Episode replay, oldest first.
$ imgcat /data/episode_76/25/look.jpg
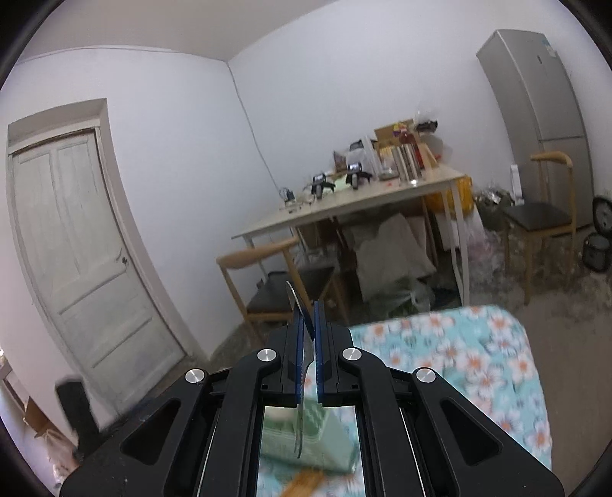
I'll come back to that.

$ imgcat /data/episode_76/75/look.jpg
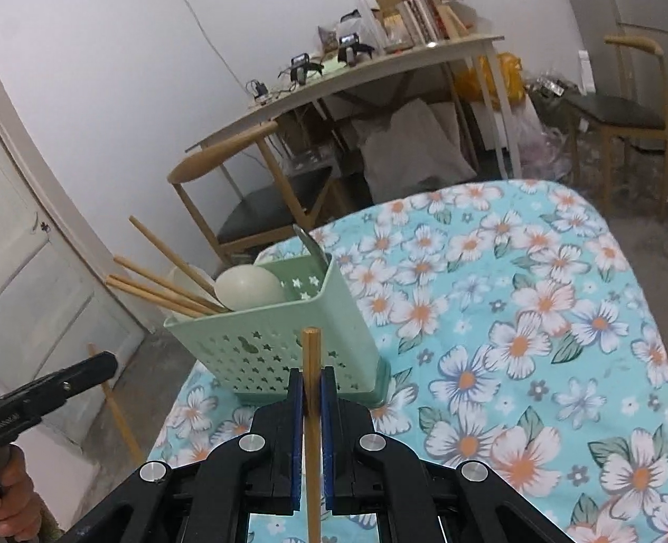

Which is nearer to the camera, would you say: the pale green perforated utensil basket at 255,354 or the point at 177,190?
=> the pale green perforated utensil basket at 255,354
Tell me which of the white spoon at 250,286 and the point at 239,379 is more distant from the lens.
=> the point at 239,379
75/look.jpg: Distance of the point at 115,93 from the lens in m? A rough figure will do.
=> approx. 1.3 metres
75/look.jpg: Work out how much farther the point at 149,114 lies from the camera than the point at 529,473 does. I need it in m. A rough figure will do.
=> approx. 1.3 metres
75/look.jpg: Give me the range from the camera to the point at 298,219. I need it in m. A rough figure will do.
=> approx. 0.9 metres
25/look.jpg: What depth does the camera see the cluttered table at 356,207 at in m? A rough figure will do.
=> approx. 1.0 metres
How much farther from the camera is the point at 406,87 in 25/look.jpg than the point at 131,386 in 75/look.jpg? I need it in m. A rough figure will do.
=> 0.3 metres
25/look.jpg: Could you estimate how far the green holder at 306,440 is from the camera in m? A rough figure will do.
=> approx. 0.2 metres
